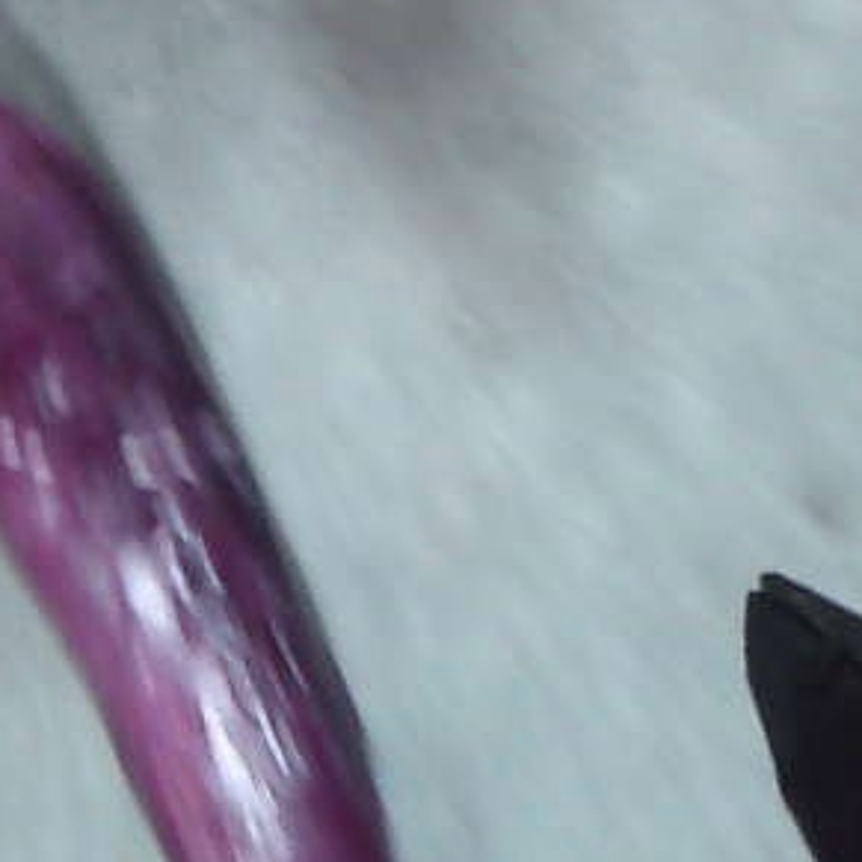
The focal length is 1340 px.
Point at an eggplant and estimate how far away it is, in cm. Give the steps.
Position in the image: (111, 561)
Edge pixels: (62, 638), (267, 518)
Size in the image = sqrt((267 - 62)^2 + (638 - 518)^2) = 238 px
Physical size: about 3.2 cm
Distance from the camera = focal length * physical size / size in the image = 1340 * 3.2 / 238 = 18.0 cm
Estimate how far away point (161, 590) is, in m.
0.177
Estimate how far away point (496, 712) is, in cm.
22.2
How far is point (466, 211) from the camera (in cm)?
21.8
